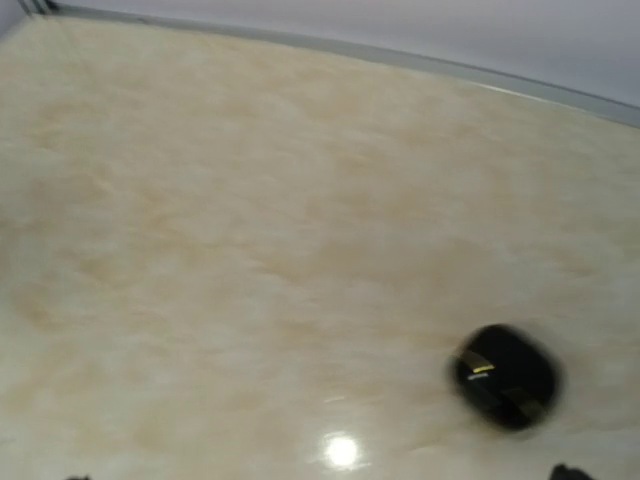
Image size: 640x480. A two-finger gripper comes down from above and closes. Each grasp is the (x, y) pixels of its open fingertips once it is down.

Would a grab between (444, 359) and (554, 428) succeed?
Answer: Yes

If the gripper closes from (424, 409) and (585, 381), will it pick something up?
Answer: Yes

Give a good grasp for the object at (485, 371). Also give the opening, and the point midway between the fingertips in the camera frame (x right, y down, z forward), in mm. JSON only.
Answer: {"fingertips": [[459, 427], [544, 342]], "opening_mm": 66, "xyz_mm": [97, 74, 248]}

